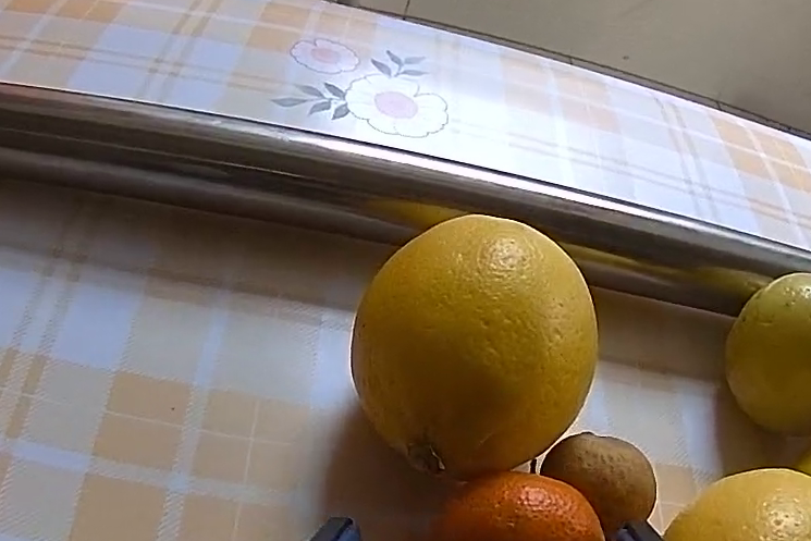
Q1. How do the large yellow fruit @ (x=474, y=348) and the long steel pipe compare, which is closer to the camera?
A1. the large yellow fruit

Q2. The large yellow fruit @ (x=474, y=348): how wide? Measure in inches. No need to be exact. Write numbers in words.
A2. two inches

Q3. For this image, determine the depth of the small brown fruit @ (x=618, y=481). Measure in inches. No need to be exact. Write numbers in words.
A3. seven inches

